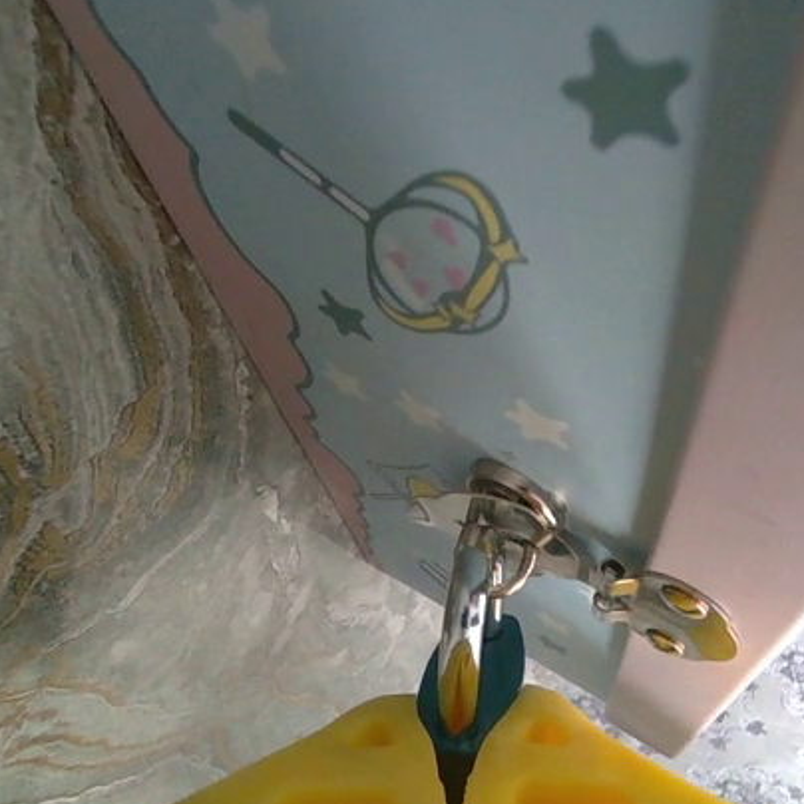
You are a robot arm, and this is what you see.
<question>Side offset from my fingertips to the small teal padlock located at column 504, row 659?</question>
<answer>That's 0.6cm to the right.</answer>
